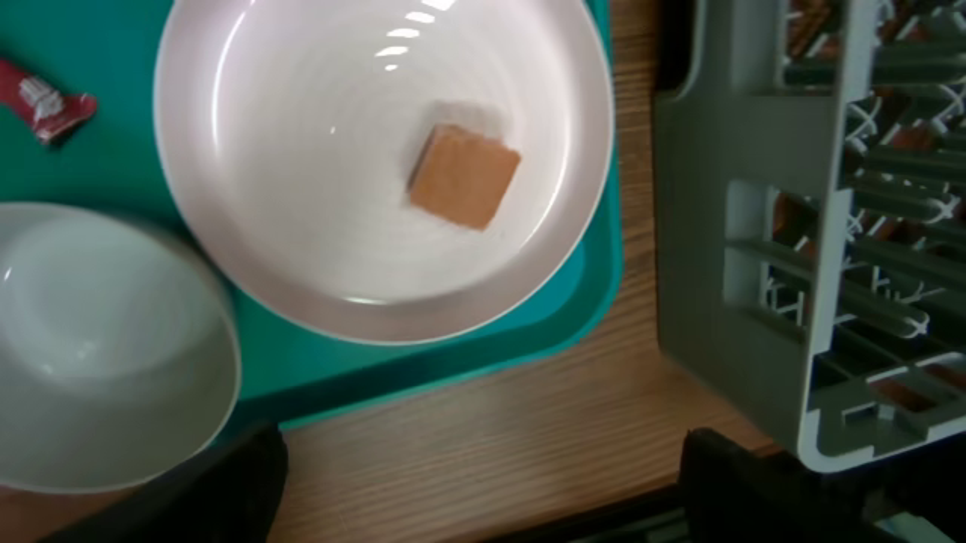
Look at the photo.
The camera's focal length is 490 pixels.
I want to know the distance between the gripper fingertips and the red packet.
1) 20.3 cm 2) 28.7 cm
1) 20.3 cm
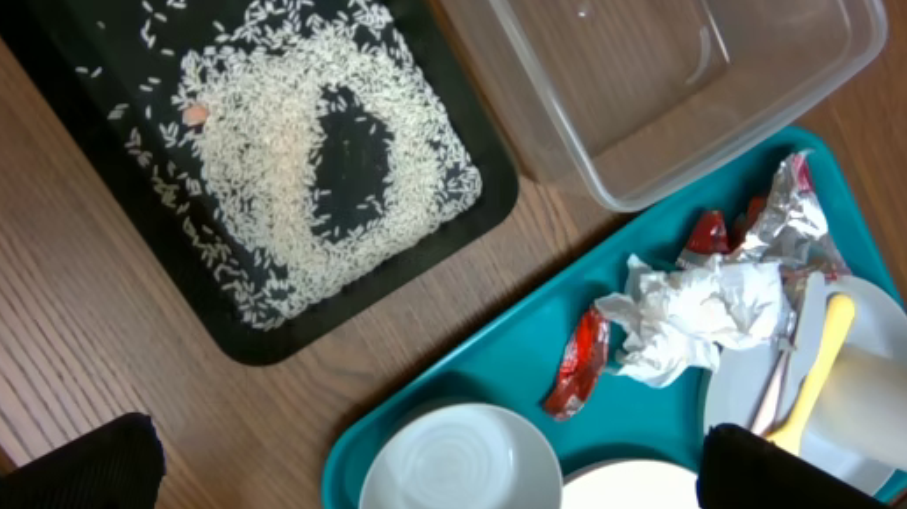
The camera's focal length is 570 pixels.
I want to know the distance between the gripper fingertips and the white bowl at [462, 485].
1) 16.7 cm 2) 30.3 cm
2) 30.3 cm
